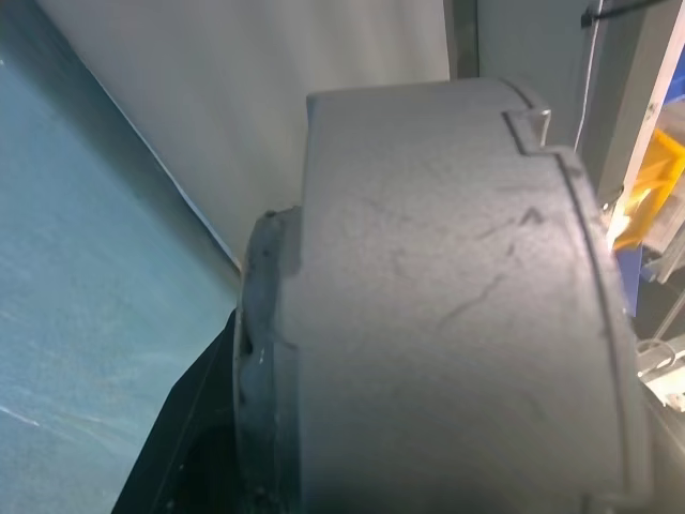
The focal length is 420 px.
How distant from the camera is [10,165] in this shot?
0.295 meters

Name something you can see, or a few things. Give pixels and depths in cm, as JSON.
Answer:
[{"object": "round silver-grey metal housing", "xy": [450, 312], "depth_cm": 5.8}]

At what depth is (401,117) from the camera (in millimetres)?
67

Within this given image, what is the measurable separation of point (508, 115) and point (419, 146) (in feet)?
0.052

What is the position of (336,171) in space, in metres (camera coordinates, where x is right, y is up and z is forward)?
(-0.001, 0.014, 0.063)

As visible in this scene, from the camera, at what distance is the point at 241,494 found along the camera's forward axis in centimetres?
6.5

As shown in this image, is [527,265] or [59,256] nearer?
[527,265]

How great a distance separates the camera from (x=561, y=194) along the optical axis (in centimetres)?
6.1

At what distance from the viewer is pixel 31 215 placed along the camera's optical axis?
28.9cm

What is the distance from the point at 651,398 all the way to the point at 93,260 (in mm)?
374

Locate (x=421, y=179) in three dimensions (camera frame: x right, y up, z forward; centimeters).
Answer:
(1.1, 1.2, 6.2)

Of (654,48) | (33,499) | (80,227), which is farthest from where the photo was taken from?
(80,227)

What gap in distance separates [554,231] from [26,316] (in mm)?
280

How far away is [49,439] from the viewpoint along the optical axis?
21.0 cm

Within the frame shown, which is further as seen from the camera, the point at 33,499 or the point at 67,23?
the point at 67,23

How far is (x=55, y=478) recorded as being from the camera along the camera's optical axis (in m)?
0.202

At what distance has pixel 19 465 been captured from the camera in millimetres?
189

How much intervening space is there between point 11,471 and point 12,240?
0.471ft
